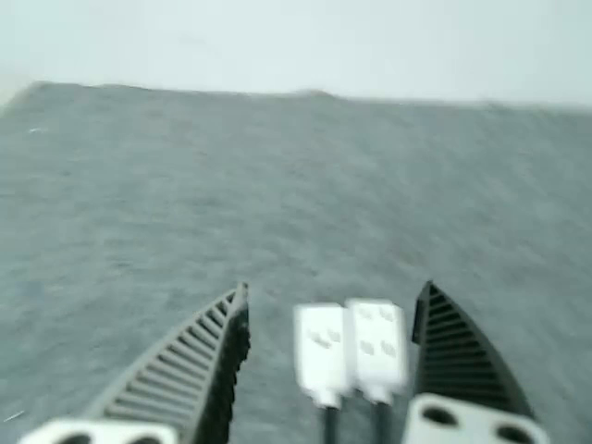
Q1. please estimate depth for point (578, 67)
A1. Around 40.9 cm.

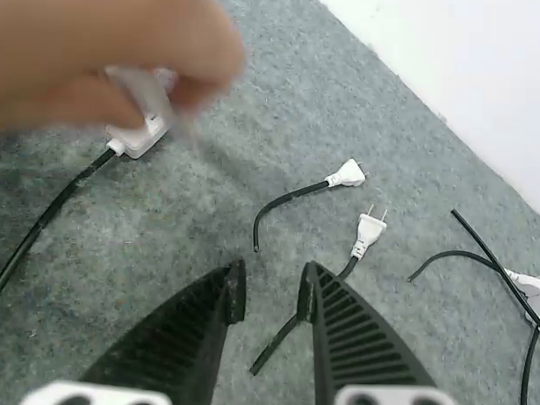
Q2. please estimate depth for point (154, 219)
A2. Around 27.2 cm.

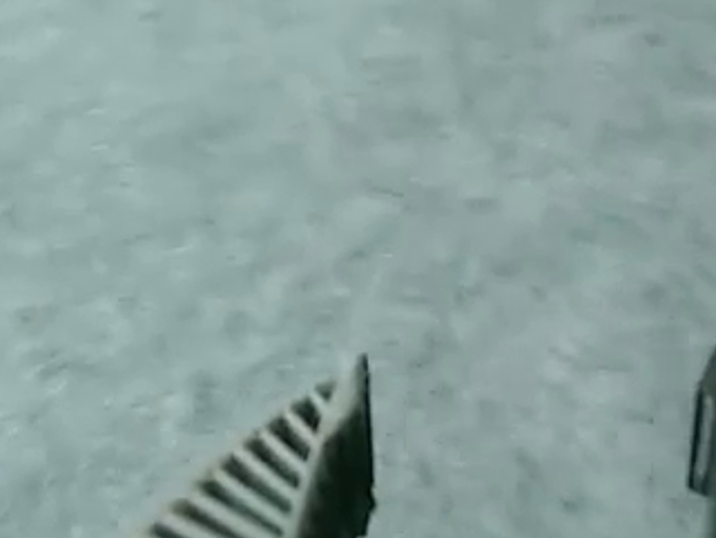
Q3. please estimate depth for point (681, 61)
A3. Around 28.4 cm.

